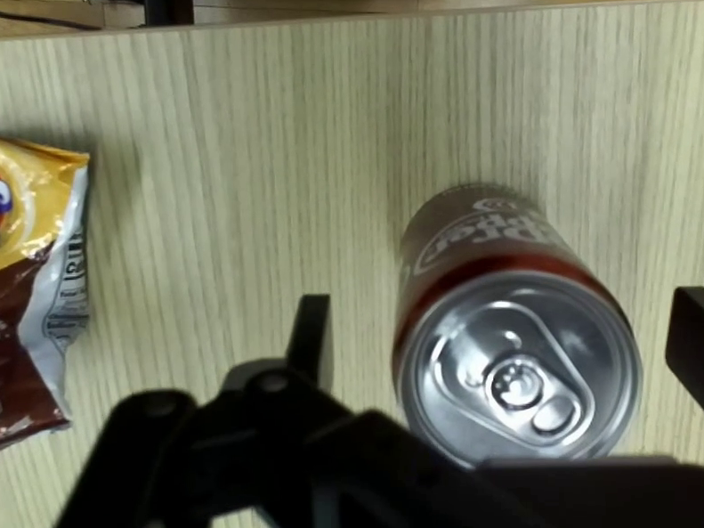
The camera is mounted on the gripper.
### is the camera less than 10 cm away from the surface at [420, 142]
Nope

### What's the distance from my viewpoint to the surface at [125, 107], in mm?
240 mm

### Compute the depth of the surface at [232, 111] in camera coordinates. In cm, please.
23.7 cm

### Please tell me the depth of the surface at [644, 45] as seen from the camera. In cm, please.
21.6 cm

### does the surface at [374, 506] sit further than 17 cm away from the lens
Nope

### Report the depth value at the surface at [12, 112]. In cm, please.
24.5 cm

